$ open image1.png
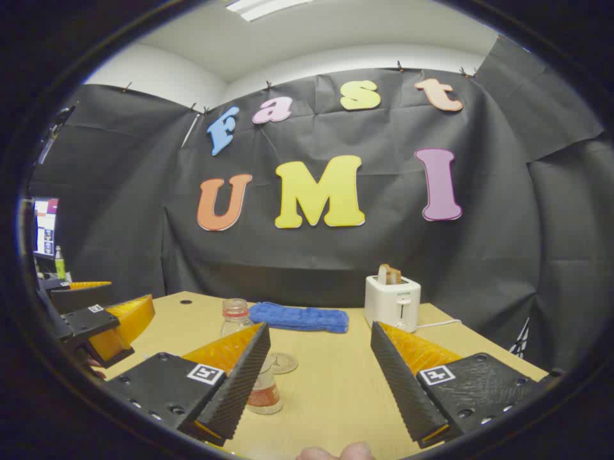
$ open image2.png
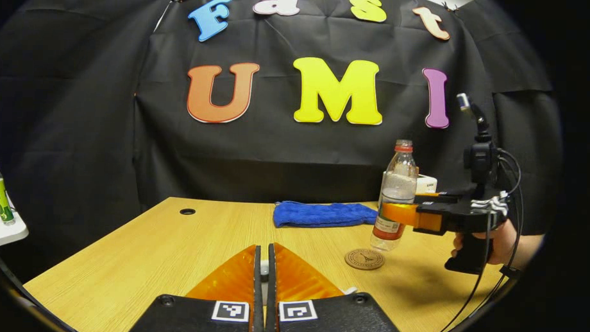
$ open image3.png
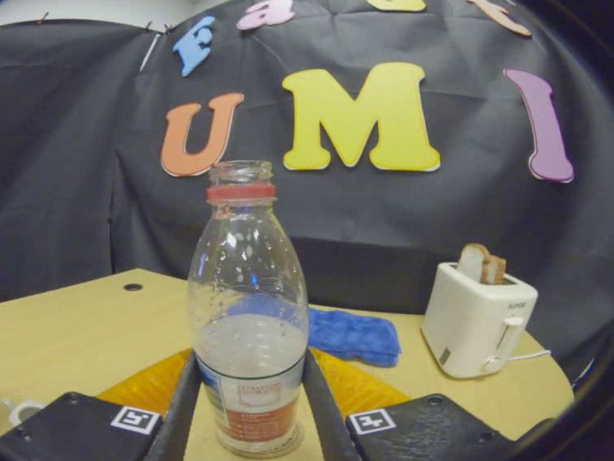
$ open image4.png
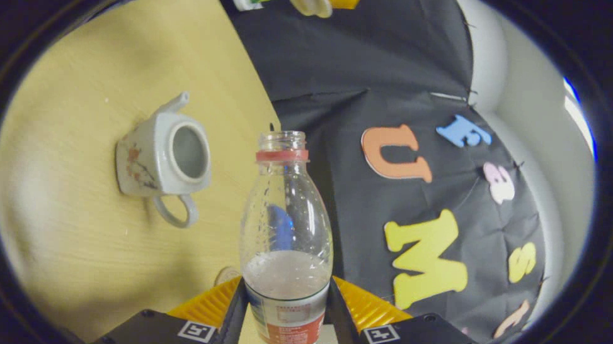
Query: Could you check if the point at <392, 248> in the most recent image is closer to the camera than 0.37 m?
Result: No
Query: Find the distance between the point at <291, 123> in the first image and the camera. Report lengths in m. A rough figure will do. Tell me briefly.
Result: I'd estimate 0.92 m.
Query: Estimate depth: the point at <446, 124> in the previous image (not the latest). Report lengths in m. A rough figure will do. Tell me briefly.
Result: About 0.47 m.
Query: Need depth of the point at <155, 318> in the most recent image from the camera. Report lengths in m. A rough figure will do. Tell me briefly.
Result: It's roughly 0.05 m from the lens.
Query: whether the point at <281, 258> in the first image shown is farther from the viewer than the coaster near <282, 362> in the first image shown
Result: Yes
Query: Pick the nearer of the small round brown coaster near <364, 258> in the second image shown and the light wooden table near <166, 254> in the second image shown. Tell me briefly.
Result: the light wooden table
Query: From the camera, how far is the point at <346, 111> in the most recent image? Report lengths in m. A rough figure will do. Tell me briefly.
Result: It's roughly 1.04 m from the lens.
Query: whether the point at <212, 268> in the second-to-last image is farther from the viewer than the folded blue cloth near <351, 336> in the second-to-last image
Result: No
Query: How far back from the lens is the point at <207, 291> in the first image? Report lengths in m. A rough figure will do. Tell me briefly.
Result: Its depth is about 0.94 m.
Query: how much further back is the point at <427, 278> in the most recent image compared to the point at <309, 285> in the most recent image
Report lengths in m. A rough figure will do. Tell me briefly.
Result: By about 0.41 m.
